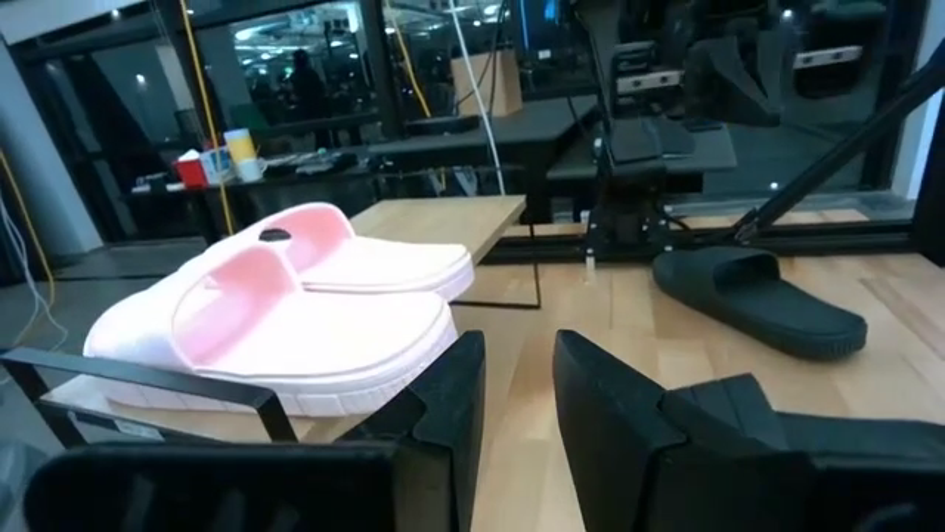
Forward gap along the gripper's axis between gripper tips and the pink slide at x=332, y=348?
That'd be 11.5 cm.
Is the pink slide at x=332, y=348 right of the gripper or left of it?
Going by the photo, left.
